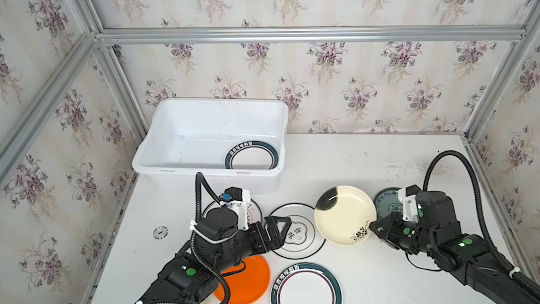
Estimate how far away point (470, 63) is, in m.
1.097
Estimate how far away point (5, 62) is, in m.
0.686
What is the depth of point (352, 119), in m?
1.253
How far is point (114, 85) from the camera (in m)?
1.055
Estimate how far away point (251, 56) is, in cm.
109.1
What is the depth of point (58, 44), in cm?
83.5
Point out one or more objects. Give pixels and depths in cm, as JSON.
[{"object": "green rimmed white plate", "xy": [306, 299], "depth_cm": 85.5}, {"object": "aluminium frame top bar", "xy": [106, 37], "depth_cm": 95.3}]
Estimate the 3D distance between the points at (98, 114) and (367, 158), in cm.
84.3
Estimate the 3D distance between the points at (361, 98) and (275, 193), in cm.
45.1
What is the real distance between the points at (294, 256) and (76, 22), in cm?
83.9
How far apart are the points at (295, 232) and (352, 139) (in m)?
0.453
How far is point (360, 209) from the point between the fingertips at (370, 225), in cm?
4.6
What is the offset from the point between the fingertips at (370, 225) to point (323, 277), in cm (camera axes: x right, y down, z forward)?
-11.2, 14.2, 5.0
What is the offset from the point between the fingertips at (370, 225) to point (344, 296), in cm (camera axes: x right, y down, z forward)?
-6.3, 17.9, 1.5
